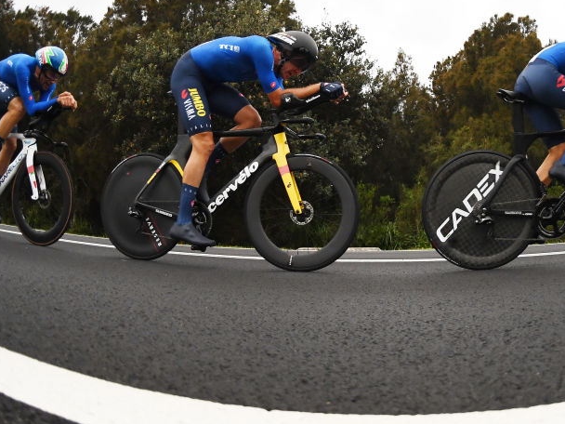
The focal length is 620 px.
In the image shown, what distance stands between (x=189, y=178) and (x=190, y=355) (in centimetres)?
275

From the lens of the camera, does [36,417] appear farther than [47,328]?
No

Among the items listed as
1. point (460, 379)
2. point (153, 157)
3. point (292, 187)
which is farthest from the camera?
point (153, 157)

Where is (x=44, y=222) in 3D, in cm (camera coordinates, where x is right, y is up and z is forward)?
(-231, -10, 618)

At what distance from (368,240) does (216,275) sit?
22.0 ft

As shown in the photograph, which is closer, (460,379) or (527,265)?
(460,379)

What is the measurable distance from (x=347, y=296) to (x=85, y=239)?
4.87 meters

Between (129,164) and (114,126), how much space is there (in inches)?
812

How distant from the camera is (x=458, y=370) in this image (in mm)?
1856

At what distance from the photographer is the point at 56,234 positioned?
238 inches

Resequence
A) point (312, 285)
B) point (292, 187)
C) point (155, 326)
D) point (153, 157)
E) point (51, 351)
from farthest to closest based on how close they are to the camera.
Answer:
1. point (153, 157)
2. point (292, 187)
3. point (312, 285)
4. point (155, 326)
5. point (51, 351)

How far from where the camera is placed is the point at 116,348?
2173mm

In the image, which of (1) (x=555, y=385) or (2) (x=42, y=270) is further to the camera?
(2) (x=42, y=270)

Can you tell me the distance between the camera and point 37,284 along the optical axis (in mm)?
3579

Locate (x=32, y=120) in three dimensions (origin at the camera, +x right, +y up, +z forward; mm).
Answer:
(-2529, 934, 6386)

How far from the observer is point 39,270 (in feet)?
13.9

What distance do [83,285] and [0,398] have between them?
6.66ft

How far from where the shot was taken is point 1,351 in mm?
2088

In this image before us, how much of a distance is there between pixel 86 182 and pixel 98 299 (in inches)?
1048

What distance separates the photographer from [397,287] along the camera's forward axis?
3.60 metres

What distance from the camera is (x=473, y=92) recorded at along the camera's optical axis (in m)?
43.8

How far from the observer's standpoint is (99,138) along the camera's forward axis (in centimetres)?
2698

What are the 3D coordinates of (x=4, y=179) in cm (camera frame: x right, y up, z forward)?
(-294, 35, 674)
